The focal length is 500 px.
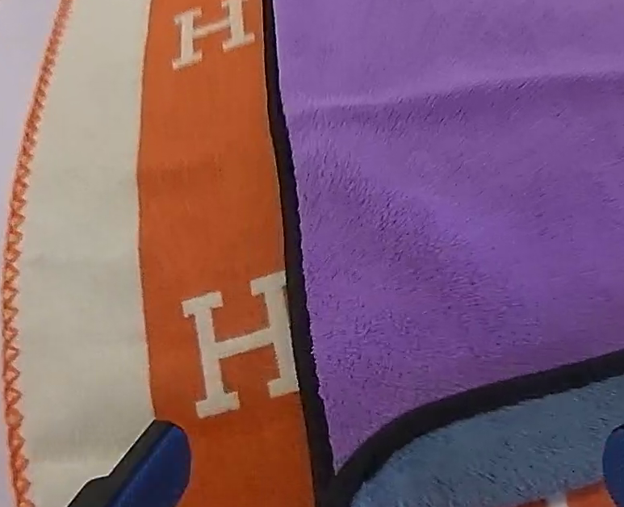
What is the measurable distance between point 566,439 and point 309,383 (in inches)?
3.46

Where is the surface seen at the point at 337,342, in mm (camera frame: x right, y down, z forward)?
(9, 30, 168)

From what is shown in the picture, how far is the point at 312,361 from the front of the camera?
169 mm

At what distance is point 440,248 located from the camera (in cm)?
17.6

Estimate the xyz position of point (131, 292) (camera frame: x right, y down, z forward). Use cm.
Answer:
(-7.5, 1.5, 19.6)

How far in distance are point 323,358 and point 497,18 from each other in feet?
0.607

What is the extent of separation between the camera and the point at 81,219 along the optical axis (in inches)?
8.48

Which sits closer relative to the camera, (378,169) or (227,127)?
(378,169)

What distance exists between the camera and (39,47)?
284 millimetres

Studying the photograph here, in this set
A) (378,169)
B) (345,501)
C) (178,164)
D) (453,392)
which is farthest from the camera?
(178,164)

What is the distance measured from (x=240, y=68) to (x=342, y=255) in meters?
0.118

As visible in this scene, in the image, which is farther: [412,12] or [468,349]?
[412,12]

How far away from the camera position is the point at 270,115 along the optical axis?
0.708 ft

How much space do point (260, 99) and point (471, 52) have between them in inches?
3.97

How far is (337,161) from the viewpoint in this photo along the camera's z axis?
0.197 meters

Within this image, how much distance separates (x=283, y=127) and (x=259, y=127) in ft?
0.042

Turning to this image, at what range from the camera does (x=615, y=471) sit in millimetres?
90

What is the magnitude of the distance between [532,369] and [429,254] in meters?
0.055

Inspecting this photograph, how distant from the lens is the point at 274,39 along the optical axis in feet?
0.771

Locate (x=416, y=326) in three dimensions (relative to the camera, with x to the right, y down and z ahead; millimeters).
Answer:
(35, 25, 166)

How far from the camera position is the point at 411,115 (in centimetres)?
20.1

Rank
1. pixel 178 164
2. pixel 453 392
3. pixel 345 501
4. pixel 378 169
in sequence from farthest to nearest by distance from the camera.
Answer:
pixel 178 164, pixel 378 169, pixel 453 392, pixel 345 501

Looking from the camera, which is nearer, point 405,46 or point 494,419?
point 494,419
